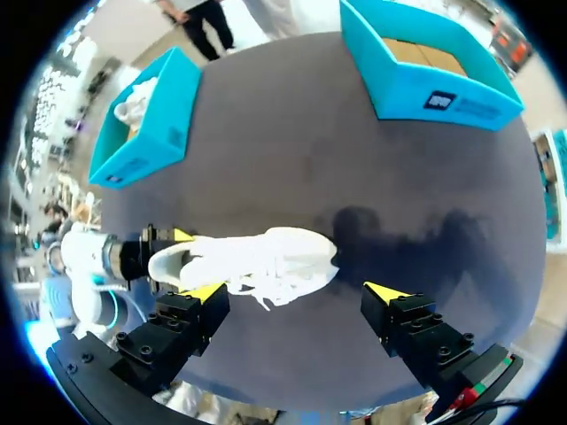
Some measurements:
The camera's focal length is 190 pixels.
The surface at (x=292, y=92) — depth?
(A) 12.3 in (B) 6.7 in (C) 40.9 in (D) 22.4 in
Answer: A
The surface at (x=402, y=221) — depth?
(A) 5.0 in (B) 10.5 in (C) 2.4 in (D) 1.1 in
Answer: B
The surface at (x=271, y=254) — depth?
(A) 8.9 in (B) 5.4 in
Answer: A
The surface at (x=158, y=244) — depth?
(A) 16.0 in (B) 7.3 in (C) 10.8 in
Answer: C
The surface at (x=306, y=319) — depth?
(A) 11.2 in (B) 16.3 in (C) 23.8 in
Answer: A
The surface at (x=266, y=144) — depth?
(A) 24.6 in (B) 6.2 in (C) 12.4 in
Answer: C
